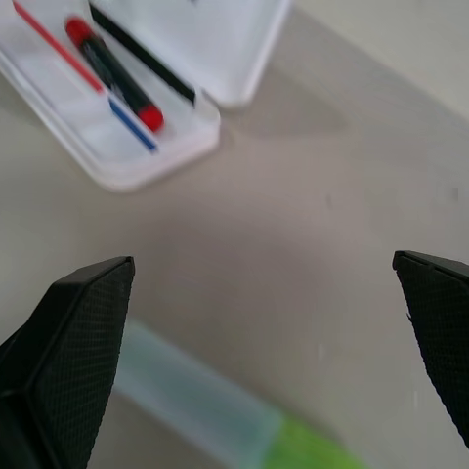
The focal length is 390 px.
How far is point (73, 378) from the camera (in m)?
0.065
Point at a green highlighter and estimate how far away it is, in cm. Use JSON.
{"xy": [237, 429], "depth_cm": 16.2}
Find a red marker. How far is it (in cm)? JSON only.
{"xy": [112, 73], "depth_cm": 25.5}
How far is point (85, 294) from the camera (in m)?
0.072
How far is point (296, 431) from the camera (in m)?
0.161
